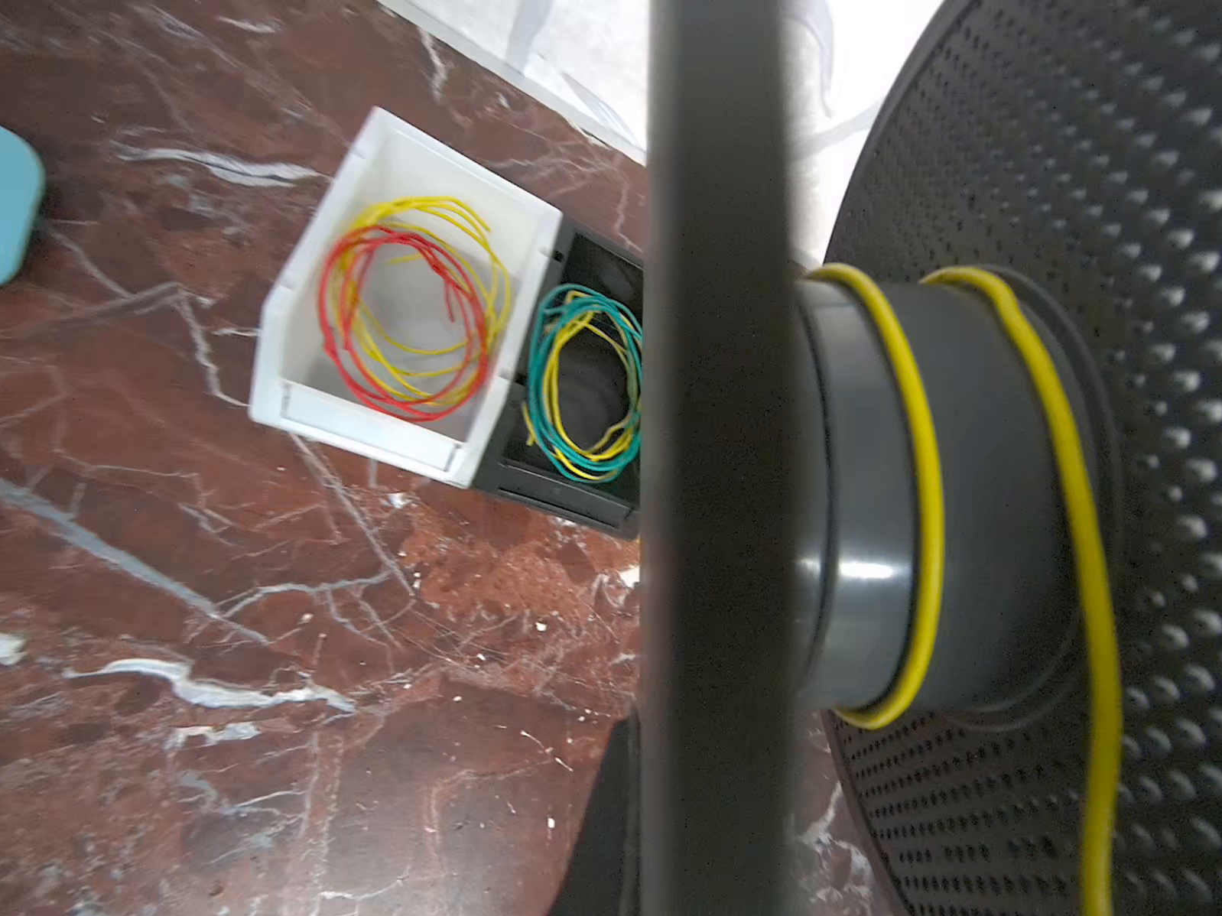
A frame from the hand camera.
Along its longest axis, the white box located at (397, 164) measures 18.5cm.
